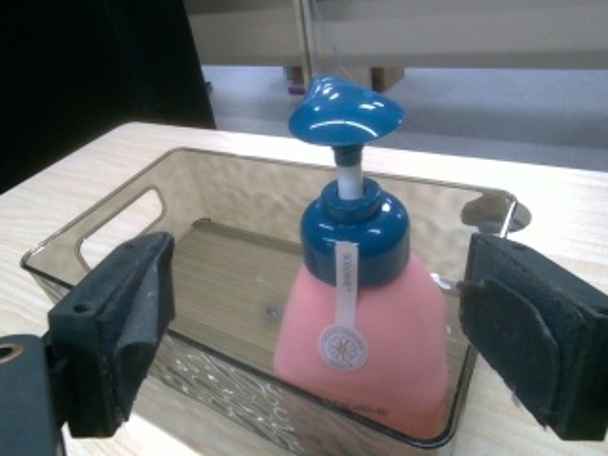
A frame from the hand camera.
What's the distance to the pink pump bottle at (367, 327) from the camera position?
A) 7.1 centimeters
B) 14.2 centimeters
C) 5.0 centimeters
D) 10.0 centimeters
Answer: B) 14.2 centimeters
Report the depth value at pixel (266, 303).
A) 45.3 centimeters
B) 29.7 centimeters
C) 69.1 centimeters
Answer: B) 29.7 centimeters
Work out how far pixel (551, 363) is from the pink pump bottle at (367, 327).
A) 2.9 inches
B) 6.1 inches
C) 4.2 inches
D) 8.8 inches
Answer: A) 2.9 inches
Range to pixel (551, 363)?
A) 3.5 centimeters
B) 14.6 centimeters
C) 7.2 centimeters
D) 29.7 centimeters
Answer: C) 7.2 centimeters
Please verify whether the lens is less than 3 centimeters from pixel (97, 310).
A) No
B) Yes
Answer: A) No
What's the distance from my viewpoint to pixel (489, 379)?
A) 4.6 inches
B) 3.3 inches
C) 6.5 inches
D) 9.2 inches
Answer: D) 9.2 inches
